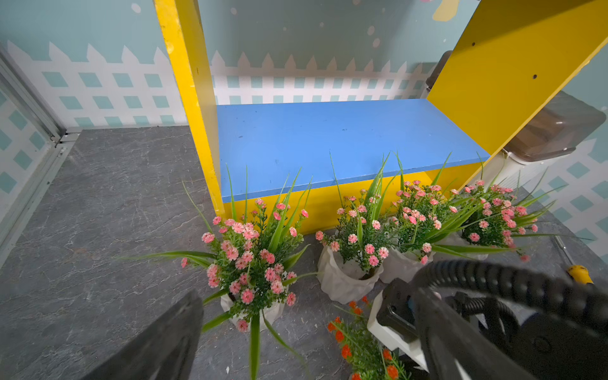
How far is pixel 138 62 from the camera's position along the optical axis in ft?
1.541

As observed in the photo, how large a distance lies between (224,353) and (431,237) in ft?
1.026

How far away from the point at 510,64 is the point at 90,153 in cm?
83.0

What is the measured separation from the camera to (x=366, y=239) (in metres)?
0.252

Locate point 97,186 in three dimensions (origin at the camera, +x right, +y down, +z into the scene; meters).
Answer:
(-0.400, 0.004, 0.406)

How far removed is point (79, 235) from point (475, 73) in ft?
2.505

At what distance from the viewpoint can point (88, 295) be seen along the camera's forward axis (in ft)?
0.977

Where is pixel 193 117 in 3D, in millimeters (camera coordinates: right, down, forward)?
(-96, -53, 180)

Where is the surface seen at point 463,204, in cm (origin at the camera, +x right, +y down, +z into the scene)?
(21.8, 2.7, 29.5)

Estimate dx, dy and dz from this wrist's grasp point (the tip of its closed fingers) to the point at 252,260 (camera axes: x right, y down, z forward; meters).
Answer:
(-0.051, 0.017, 0.105)

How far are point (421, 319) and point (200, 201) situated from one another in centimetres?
41.8

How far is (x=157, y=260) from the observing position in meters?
0.340

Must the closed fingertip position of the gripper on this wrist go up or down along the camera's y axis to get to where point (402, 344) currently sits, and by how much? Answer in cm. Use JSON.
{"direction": "down", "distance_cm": 6.4}

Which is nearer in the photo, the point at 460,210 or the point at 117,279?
the point at 460,210

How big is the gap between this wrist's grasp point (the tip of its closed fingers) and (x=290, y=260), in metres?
0.147

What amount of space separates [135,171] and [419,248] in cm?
54.2

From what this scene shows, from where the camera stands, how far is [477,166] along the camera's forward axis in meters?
0.434

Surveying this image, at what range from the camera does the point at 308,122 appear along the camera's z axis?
39.2 cm

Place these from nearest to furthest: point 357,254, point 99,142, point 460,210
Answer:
1. point 357,254
2. point 460,210
3. point 99,142

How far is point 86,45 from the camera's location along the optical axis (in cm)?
42.6

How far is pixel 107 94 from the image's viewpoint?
0.492 meters

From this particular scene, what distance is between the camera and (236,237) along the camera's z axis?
0.182 m

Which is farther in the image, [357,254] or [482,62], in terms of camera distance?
[482,62]

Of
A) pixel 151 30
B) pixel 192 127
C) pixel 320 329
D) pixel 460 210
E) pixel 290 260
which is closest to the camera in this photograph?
pixel 192 127

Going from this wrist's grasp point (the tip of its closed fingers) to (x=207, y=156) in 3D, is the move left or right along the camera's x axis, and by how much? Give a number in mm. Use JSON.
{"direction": "left", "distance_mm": 99}

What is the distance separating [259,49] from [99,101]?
1.290 feet

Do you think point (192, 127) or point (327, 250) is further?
point (327, 250)
